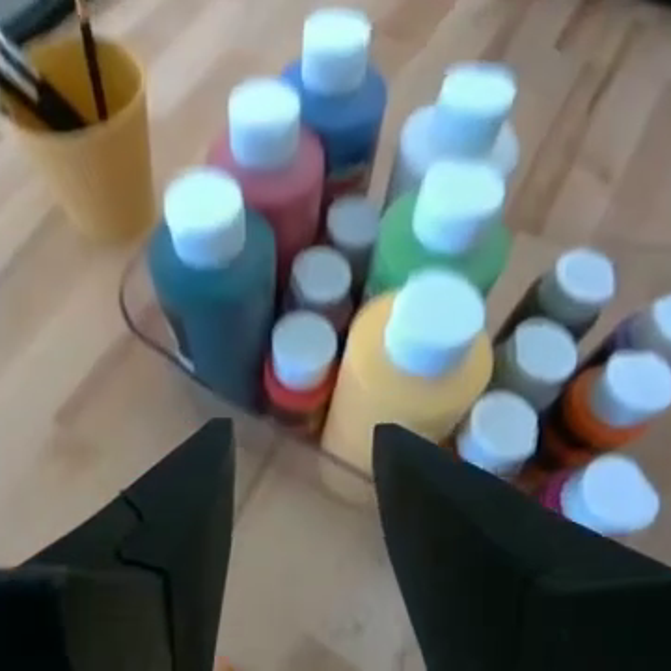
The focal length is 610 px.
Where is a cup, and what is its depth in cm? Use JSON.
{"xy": [92, 159], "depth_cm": 33.1}
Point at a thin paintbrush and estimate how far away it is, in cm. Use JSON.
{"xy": [88, 43], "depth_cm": 32.6}
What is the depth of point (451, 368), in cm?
19.4
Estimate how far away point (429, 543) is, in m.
0.081
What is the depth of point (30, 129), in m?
0.325
